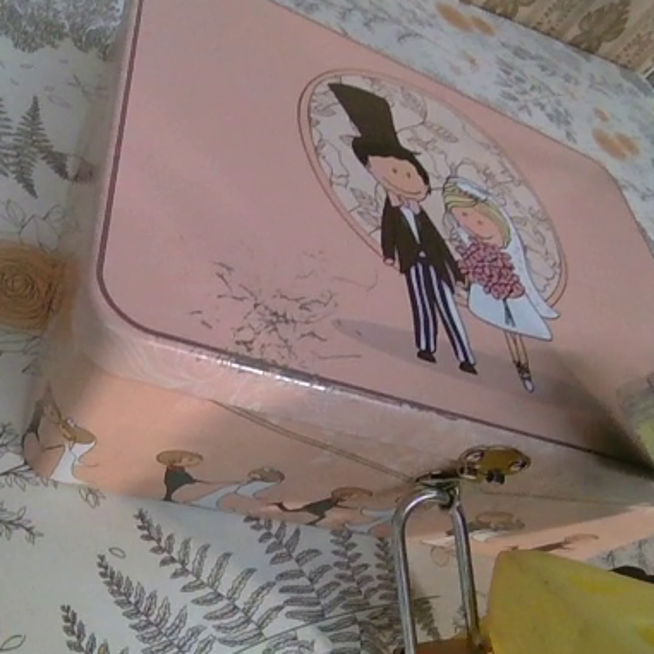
How far would my fingertips travel in a straight line to get to the pink tin at (351, 277)? Reply in plain English.

That's about 0.113 metres.

